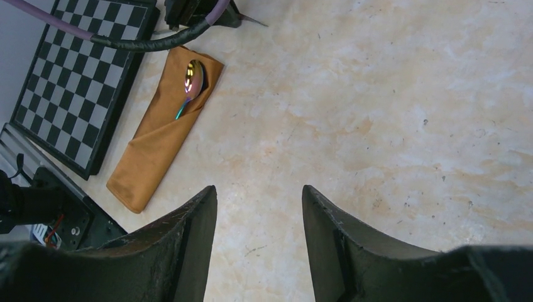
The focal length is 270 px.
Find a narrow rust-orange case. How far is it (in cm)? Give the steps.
Position in the image: (160, 135)
Endpoints: (124, 205), (200, 53)
Span in pixels = √((200 − 124)² + (205 − 53)²) = 170 px
Actual span ≈ 24.5 cm
Depth = focal length × actual span ÷ span in pixels = 270 × 24.5 ÷ 170 = 38.9 cm
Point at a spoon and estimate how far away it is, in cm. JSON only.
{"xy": [192, 77], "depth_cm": 36.9}
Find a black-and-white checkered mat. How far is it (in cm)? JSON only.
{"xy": [75, 82], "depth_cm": 49.5}
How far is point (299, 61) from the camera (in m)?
0.333
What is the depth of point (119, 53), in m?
0.453
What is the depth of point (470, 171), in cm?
24.4
